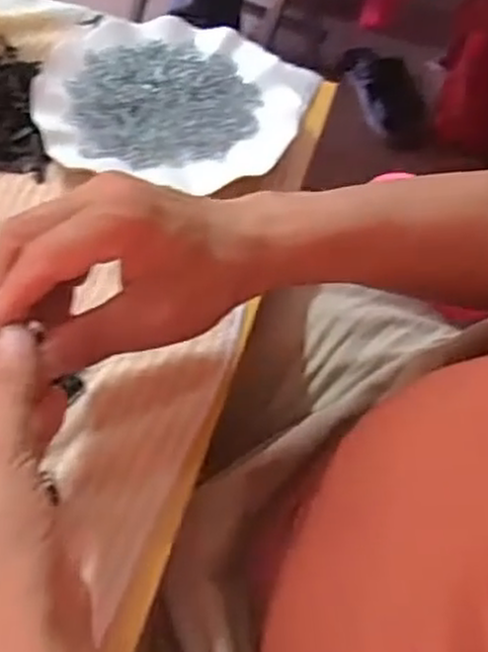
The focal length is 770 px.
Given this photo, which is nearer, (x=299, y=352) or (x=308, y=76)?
(x=299, y=352)

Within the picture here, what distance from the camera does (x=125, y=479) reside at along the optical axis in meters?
0.393

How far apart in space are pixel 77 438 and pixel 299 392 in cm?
16.1

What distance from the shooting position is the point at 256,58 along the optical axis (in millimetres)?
566

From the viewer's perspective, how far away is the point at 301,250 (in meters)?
0.374

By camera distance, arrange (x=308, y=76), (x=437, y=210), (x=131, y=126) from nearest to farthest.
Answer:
(x=437, y=210)
(x=131, y=126)
(x=308, y=76)

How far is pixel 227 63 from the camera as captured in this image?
1.848 feet

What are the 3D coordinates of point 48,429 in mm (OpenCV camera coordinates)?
(-87, 44, 351)

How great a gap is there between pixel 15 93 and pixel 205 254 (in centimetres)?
26.6

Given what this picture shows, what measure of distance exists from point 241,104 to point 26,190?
16.9 centimetres

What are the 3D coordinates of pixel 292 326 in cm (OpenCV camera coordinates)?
(3.0, -0.2, 51.1)

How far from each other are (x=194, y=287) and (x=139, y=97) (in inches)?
9.22

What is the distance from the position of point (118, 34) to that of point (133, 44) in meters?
0.017

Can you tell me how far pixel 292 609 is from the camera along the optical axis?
0.346 meters

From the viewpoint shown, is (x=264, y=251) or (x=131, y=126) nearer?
(x=264, y=251)

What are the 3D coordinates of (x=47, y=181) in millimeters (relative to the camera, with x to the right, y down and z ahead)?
(-130, -95, 493)

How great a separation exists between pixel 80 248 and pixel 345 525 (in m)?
0.157

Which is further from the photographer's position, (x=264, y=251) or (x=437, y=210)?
(x=437, y=210)

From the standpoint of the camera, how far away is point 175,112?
0.526 m

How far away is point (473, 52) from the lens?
124.0 cm

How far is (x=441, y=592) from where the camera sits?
0.316 m

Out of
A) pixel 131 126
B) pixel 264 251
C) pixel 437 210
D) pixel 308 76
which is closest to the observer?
pixel 264 251

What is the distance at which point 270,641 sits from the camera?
348mm
